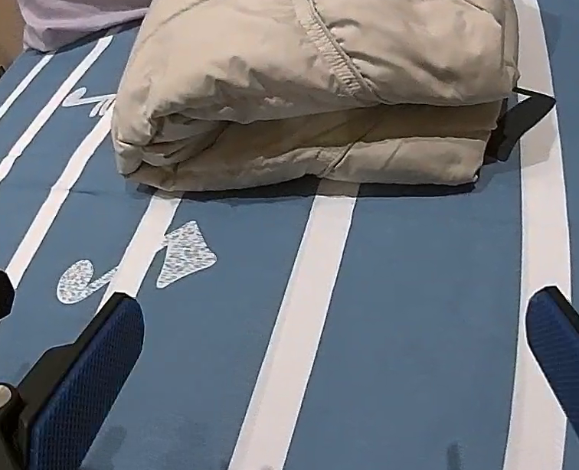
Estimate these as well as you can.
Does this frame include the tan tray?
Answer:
no
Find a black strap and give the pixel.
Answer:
(528,112)
